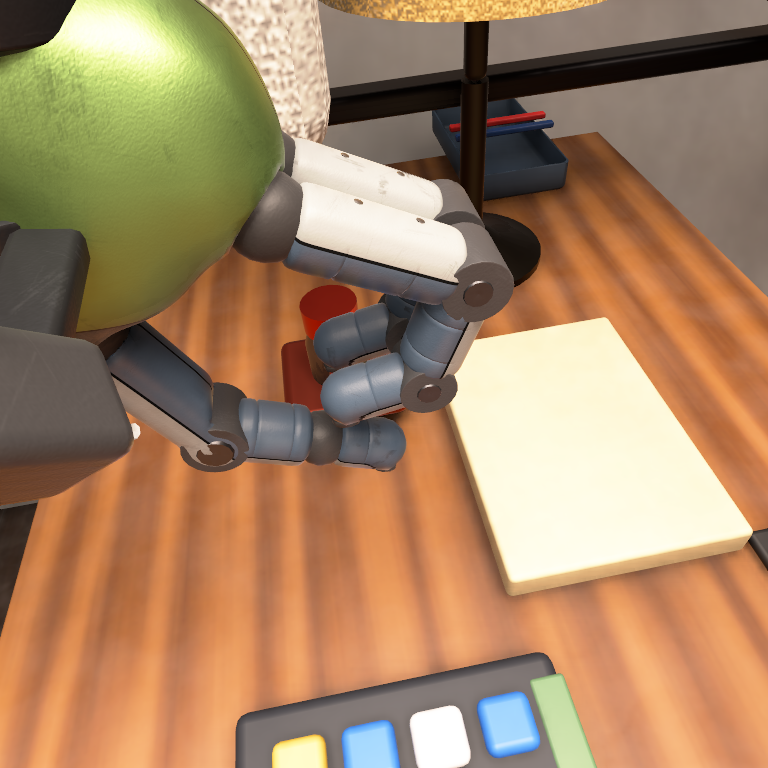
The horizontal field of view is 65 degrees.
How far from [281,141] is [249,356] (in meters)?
0.454

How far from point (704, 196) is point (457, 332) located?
1.174 m

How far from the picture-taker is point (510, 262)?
61.0cm

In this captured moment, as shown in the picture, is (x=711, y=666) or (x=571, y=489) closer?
(x=711, y=666)

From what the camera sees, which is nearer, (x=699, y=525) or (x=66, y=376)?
(x=66, y=376)

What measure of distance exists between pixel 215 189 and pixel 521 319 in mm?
489

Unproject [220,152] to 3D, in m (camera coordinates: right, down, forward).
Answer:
(-0.029, -0.041, 0.106)

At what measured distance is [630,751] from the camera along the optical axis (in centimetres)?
31.9

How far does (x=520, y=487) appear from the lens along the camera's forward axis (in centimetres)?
41.0

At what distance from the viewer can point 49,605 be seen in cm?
40.3

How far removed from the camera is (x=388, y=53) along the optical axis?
0.847m

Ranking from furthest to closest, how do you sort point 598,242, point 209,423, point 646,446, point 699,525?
point 598,242 > point 646,446 > point 699,525 > point 209,423

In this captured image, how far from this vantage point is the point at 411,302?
0.169 meters

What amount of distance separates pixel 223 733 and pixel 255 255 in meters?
0.321

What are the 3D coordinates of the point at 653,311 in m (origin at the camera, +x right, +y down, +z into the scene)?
(0.254, -0.068, 0.562)

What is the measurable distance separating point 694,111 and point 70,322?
1.148 meters

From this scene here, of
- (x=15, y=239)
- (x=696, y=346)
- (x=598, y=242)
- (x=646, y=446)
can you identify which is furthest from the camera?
(x=598, y=242)

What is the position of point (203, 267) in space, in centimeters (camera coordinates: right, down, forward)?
(-3.7, -2.4, 12.3)

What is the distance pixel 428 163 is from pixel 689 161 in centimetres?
54.8

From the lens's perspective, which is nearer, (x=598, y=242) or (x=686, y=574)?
(x=686, y=574)

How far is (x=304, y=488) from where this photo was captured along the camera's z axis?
45.3 centimetres

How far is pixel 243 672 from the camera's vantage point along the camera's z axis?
1.191ft

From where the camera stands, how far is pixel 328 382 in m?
0.164
